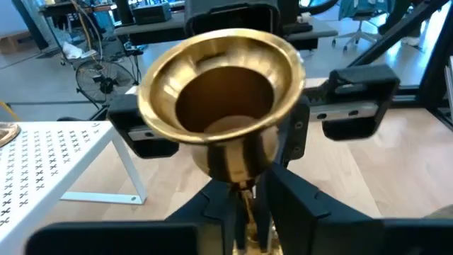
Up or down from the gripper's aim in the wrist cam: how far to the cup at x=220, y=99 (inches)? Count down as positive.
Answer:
-1.4
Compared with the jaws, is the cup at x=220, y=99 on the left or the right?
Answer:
left
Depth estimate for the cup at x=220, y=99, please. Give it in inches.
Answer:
3.5
